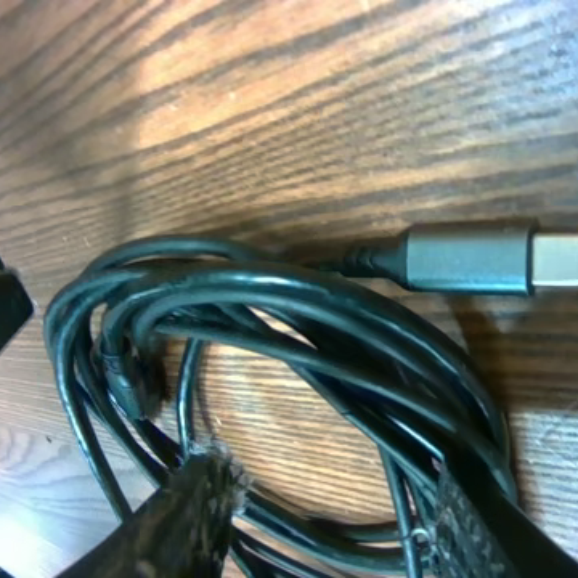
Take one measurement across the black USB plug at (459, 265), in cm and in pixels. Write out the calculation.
True span ≈ 1.1 cm
Edge pixels: (459, 223), (459, 291)
Span in the image = 291 - 223 = 68 px
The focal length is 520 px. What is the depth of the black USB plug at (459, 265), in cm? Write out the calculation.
Depth = focal length * true span / span in the image = 520 * 1.1 / 68 = 8.4 cm
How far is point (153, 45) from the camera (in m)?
0.110
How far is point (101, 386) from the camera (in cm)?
15.4
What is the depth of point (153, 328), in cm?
12.1
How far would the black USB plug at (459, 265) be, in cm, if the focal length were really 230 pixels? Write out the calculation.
Depth = focal length * true span / span in the image = 230 * 1.1 / 68 = 3.7 cm
